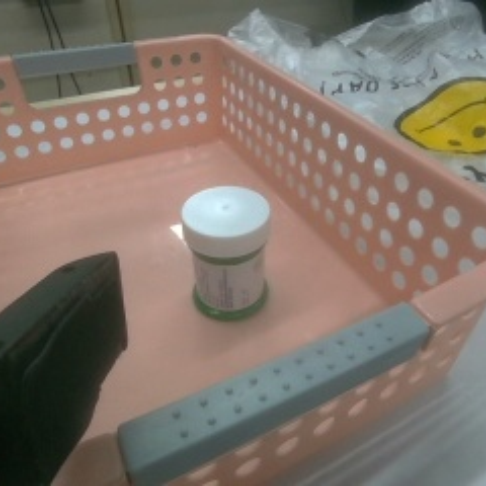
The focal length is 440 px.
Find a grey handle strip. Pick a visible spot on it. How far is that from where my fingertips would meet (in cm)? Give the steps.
Where the fingertips would meet: at (311, 272), depth ≈ 11.4 cm
Grey handle strip: at (173, 440), depth ≈ 9.1 cm
Ahead = object depth − fingertip depth = 9.1 − 11.4 = -2.3 cm
Right of the fingertips ≈ -3.0 cm
Down from the fingertips ≈ 3.3 cm
Straight-line distance = √(ahead² + right² + down²) = √((-2.3)² + (-3.0)² + 3.3²) = 5.0 cm
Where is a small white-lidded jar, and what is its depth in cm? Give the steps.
Pixel: (223, 211)
Edge pixels: (226, 187), (226, 318)
Size in pixels = 318 − 187 = 131 px
Actual size ≈ 6.5 cm
Distance from the camera = focal length × actual size / size in pixels = 440 × 6.5 / 131 = 21.8 cm
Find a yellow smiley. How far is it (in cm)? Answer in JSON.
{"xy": [464, 120], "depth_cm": 37.9}
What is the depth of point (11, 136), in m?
0.301
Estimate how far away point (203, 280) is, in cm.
21.0
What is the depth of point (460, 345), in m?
0.179
